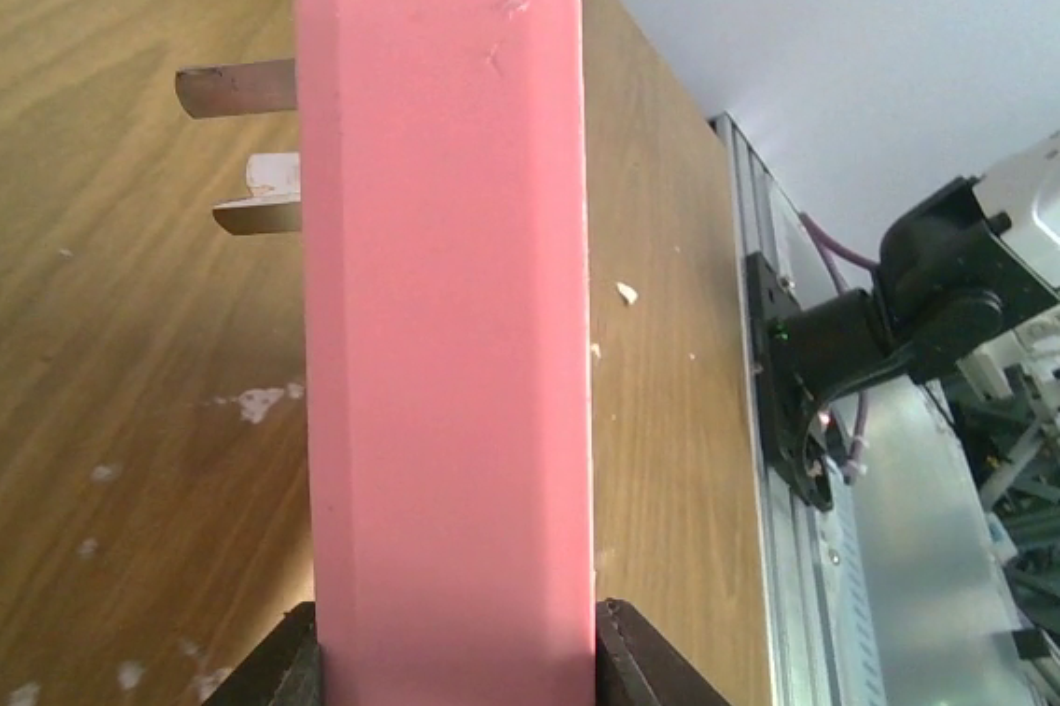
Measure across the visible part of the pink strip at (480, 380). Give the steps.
Physical span: about 3.1 cm
Edges: (311, 385), (589, 377)
Apparent span = sqrt((589 - 311)^2 + (385 - 377)^2) = 278 px
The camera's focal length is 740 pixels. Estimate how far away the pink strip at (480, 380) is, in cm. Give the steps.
Distance from the camera = focal length * physical span / apparent span = 740 * 3.1 / 278 = 8.3 cm
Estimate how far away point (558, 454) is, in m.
0.08
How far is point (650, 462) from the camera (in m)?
0.32
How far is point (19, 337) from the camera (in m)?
0.14
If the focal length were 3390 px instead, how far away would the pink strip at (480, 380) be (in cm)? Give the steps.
Distance from the camera = focal length * physical span / apparent span = 3390 * 3.1 / 278 = 37.8 cm
